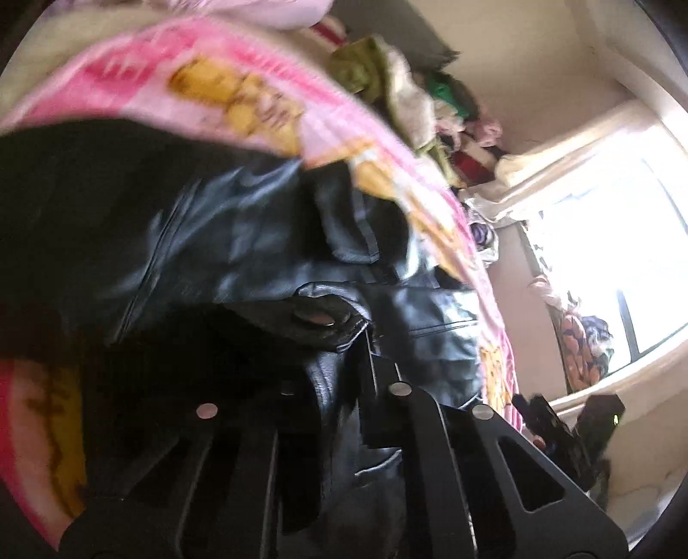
| d(the spot at (517, 316), the spot at (440, 107)) (meters) | 1.52 |
| farther from camera (the spot at (500, 88) vs the spot at (201, 422)) | spot at (500, 88) |
| the spot at (465, 184) depth estimate (meters) | 1.78 |
| the spot at (440, 107)-the spot at (517, 105) closer to camera | spot at (440, 107) |
| straight-line distance the spot at (201, 422) to the spot at (500, 88) (meters) | 2.88 |
